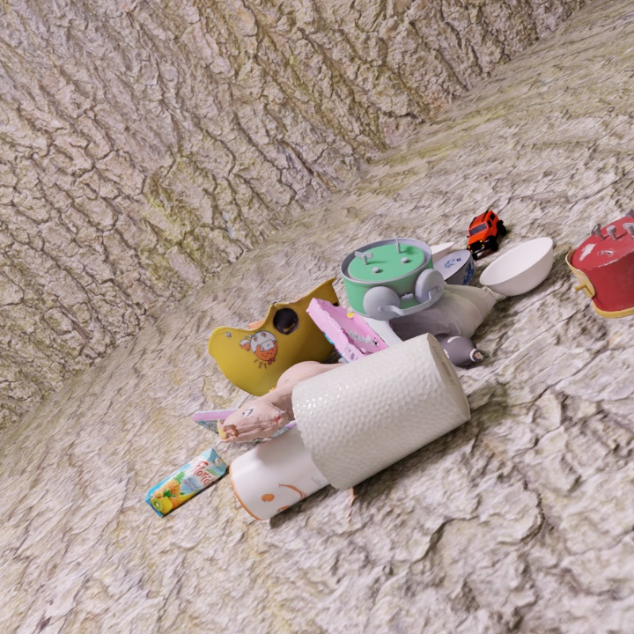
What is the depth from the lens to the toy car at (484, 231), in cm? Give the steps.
Edge pixels: (467, 249), (505, 227)
True size across the view ≈ 7.3 cm
Apparent size = √((505 − 467)² + (249 − 227)²) = 44 px
Focal length ≈ 810 px
Distance = focal length × true size ÷ apparent size = 810 × 7.3 ÷ 44 = 134.4 cm
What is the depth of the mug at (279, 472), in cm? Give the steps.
Edge pixels: (237, 498), (310, 455)
True size across the view ≈ 10.2 cm
Apparent size = √((310 − 237)² + (498 − 455)²) = 85 px
Distance = focal length × true size ÷ apparent size = 810 × 10.2 ÷ 85 = 97.2 cm
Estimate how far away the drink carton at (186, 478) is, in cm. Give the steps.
Edge pixels: (150, 507), (222, 458)
True size across the view ≈ 12.9 cm
Apparent size = √((222 − 150)² + (507 − 458)²) = 87 px
Distance = focal length × true size ÷ apparent size = 810 × 12.9 ÷ 87 = 120.1 cm
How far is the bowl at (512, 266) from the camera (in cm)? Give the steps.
Edge pixels: (482, 285), (551, 238)
True size across the view ≈ 11.3 cm
Apparent size = √((551 − 482)² + (285 − 238)²) = 83 px
Distance = focal length × true size ÷ apparent size = 810 × 11.3 ÷ 83 = 110.3 cm
